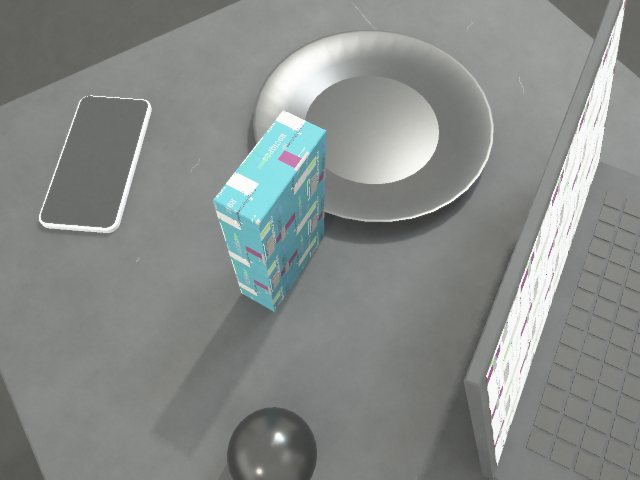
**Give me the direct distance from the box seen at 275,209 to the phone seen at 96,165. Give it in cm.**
27.6

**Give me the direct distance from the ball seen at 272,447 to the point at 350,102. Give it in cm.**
37.0

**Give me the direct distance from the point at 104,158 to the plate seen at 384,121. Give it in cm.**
28.8

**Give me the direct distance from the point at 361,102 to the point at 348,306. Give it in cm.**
23.1

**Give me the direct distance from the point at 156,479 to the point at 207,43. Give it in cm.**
46.2

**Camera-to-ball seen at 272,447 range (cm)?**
40.1

